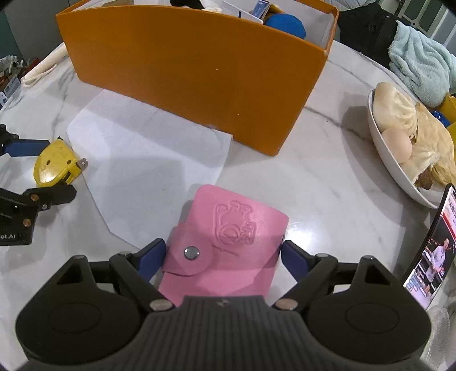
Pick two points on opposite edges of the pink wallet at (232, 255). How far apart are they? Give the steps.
Physical span ≈ 7.0 cm
Endpoints: (170, 238), (275, 267)
Apparent span = √((275 − 170)² + (267 − 238)²) = 109 px
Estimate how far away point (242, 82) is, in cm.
13.8
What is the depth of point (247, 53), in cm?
11.5
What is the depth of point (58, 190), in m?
0.141
